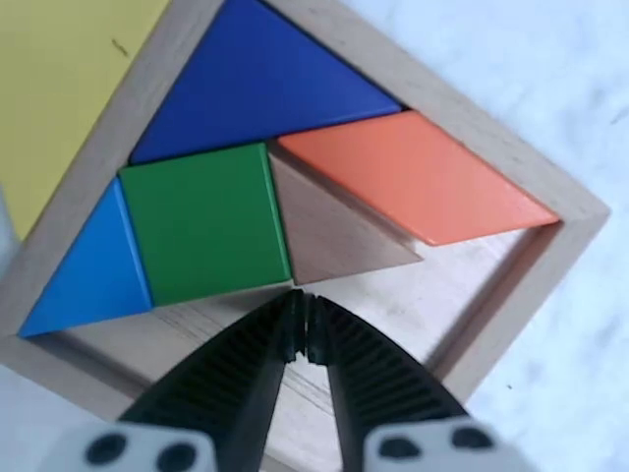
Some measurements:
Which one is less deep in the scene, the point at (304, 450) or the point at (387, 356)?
The point at (387, 356).
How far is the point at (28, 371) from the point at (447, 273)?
Approximately 0.115 meters.
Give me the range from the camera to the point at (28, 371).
Approximately 0.115 meters.
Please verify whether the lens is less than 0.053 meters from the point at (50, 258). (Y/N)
N.
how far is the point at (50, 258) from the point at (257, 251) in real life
Approximately 0.051 meters.
